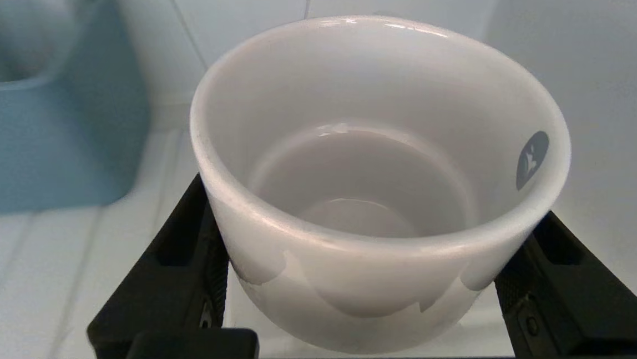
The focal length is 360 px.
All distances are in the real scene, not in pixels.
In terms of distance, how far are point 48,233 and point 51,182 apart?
0.06 metres

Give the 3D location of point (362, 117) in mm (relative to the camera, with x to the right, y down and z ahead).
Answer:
(15, -21, 121)

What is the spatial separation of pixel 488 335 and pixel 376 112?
10.3cm

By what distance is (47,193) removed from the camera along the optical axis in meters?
0.22

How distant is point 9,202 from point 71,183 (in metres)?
0.04

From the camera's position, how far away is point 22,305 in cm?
15.8

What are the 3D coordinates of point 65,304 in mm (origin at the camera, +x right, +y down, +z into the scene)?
(-111, 54, 158)

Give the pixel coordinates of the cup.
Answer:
[379,180]

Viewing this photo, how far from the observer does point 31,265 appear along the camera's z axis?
169mm

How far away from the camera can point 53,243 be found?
17.7 centimetres

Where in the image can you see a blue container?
[46,135]

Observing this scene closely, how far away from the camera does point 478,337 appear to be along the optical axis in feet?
0.48

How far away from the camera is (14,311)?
15.7 centimetres

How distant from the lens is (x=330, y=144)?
12.2cm

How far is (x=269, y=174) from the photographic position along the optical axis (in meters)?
0.12
